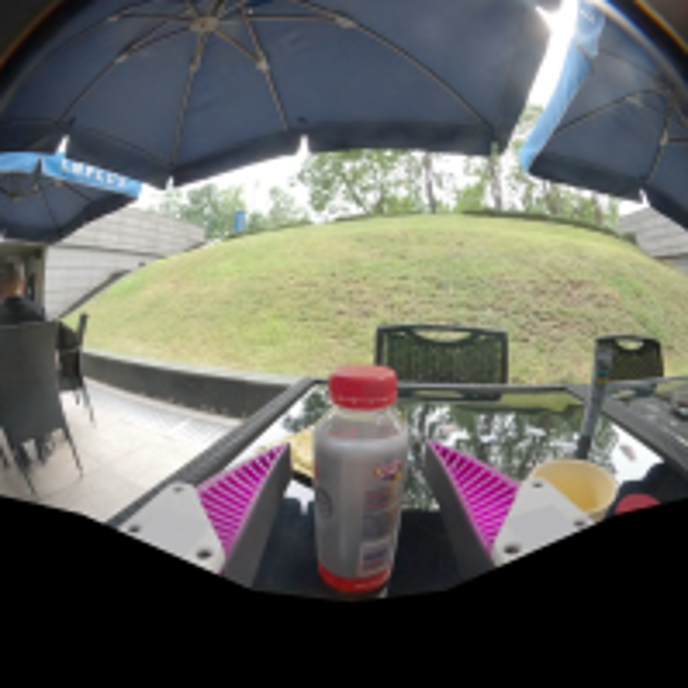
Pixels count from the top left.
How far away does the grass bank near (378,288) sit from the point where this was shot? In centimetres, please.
Around 378.2 centimetres

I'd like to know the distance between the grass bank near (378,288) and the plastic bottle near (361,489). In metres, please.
Around 3.734 metres

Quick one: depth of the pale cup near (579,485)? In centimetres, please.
Around 16.7 centimetres

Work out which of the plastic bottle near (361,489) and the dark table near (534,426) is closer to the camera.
The plastic bottle

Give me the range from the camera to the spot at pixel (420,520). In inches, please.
Around 10.4 inches

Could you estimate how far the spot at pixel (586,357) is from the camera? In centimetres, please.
Around 253.0 centimetres

